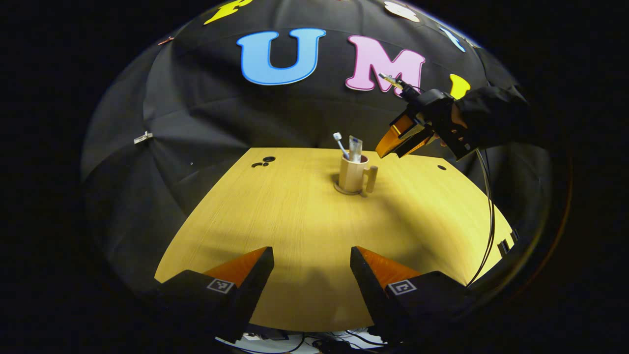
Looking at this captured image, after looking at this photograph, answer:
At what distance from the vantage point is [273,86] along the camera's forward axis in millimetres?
487

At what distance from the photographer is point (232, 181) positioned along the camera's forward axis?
0.46 meters

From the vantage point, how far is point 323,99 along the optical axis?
54.2 cm

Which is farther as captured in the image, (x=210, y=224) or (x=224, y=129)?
(x=224, y=129)

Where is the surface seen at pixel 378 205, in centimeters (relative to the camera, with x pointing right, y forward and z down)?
(16.8, 38.9, 7.3)

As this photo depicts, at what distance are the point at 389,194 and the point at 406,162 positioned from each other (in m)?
0.31

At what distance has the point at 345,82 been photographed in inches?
19.29

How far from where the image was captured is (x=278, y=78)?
456 mm

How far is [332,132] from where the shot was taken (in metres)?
0.65

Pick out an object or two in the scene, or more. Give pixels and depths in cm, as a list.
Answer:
- coaster (346, 189): 42.9 cm

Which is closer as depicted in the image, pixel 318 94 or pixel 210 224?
pixel 210 224

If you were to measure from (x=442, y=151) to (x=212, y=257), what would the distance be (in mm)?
1101

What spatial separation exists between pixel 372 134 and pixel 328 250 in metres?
0.59

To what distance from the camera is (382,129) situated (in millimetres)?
627

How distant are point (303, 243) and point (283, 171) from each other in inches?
11.87

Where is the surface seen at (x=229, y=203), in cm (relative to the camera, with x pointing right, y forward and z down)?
(-22.5, 37.2, 6.9)

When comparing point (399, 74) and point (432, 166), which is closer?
point (399, 74)

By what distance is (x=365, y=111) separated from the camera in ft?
1.88
